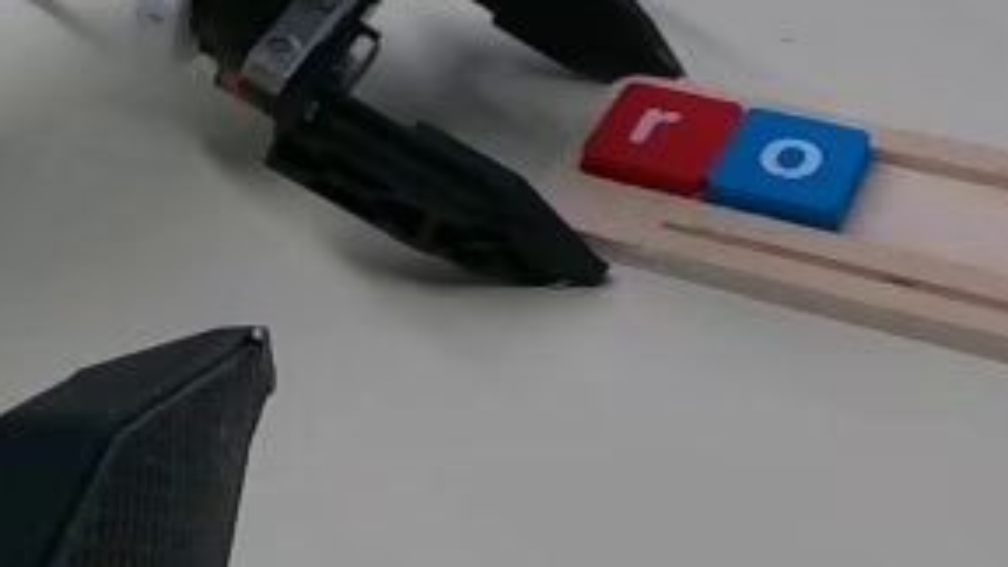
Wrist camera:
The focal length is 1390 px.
- Across, is the red block @ (663, 138) bigger than 0.016 m? Write 1 for yes and 0 for no.
- 1
- How wide is the blue block @ (789, 169), for grasping purposes? Answer in a sentence.
- From the image, the width of the blue block @ (789, 169) is estimated at 0.032 m.
- Please tell me the depth of the red block @ (663, 138) as seen from the camera. Answer in a sentence.
- The distance from the camera to the red block @ (663, 138) comes out to 0.330 m.
